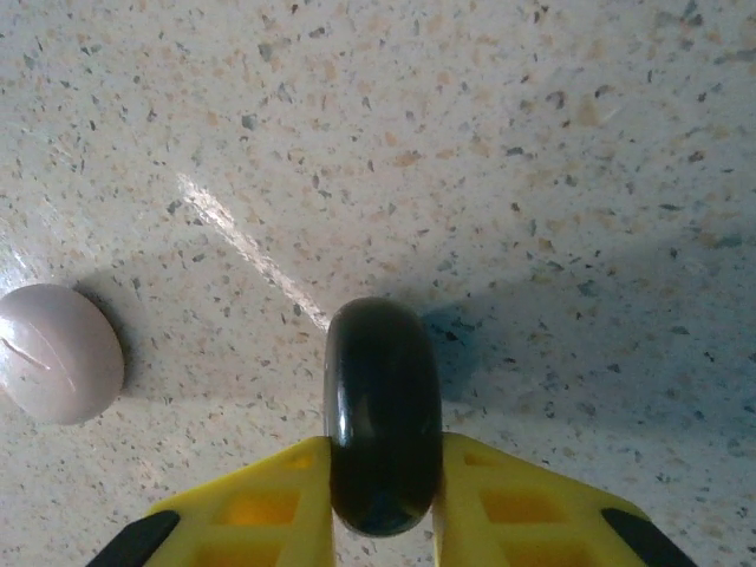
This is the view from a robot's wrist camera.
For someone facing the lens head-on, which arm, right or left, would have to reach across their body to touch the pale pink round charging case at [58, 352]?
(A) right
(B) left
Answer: (B)
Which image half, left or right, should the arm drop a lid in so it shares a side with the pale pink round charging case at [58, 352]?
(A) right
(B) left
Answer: (B)
